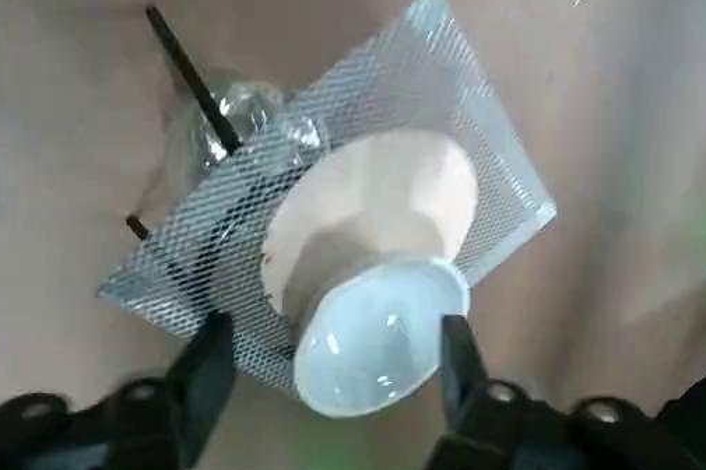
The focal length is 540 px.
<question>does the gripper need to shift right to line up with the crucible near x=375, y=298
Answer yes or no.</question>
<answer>Yes.</answer>
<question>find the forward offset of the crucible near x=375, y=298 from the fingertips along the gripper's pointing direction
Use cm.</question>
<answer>1.1</answer>
